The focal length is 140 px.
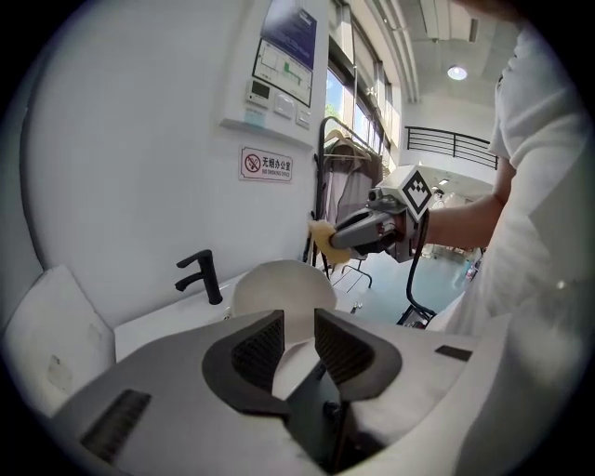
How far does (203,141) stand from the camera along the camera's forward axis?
0.317m

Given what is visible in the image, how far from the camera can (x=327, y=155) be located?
747 millimetres

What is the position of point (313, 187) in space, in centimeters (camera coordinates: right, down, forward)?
(7.5, -26.9, 71.2)

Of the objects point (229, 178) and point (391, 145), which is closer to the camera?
point (229, 178)

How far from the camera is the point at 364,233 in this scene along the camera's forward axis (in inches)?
7.75

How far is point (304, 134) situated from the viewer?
53.3 cm

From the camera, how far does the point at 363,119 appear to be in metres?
1.651

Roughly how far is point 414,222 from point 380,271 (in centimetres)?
213.5

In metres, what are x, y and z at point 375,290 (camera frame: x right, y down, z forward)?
(0.947, 0.657, 1.572)

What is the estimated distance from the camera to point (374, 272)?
1.898 meters

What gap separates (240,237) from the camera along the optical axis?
51.2 centimetres

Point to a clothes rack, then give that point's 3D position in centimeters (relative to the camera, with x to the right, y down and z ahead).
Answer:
(349,181), at (31.1, -35.6, 81.7)

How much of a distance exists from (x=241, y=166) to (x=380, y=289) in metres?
1.931

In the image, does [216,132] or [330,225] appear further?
[216,132]

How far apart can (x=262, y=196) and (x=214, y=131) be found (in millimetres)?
288

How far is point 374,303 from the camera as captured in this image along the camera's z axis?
1393 millimetres

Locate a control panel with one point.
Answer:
[259, 92]

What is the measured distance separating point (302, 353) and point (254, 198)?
521 mm

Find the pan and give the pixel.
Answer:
(279, 283)

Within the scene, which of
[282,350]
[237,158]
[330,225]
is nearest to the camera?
[282,350]
